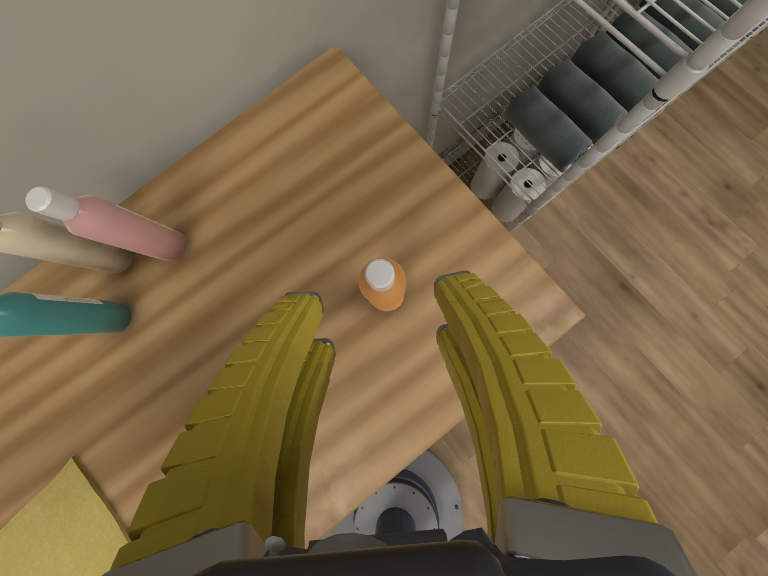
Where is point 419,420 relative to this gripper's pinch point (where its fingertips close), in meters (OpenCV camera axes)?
(0.050, 0.165, 0.237)

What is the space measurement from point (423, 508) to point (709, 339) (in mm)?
1406

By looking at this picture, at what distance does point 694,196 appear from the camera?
4.206 feet

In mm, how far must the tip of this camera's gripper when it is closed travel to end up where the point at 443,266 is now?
285

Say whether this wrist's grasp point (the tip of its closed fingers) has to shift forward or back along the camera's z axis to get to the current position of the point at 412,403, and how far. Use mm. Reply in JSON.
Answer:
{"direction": "forward", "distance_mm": 241}

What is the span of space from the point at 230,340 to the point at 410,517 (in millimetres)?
1033

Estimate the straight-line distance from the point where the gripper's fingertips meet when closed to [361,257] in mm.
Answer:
284

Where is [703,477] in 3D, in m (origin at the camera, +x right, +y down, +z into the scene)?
(1.299, 0.770, 1.122)

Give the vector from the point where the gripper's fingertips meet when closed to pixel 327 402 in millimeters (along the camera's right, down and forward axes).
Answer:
(-79, 144, 247)

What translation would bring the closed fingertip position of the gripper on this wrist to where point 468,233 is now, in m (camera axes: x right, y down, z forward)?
(0.129, -0.101, 0.270)

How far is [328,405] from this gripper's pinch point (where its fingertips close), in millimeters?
298

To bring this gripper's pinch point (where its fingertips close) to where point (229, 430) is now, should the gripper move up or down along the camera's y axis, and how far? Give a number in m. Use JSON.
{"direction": "down", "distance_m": 0.018}

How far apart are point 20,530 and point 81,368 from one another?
8.92 inches

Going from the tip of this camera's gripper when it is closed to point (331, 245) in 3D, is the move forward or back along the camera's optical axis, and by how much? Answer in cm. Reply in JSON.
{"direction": "forward", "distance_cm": 28.0}

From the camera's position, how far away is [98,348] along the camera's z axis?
1.387 ft

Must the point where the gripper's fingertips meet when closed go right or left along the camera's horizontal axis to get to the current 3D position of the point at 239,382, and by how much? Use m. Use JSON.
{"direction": "left", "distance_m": 0.044}

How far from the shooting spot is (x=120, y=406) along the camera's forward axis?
408mm

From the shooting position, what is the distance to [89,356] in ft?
1.383

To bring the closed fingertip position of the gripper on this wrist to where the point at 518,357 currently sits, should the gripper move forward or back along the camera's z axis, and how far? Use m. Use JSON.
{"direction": "back", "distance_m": 0.064}

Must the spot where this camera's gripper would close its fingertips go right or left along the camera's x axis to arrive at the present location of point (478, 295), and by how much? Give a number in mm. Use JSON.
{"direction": "right", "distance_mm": 40}
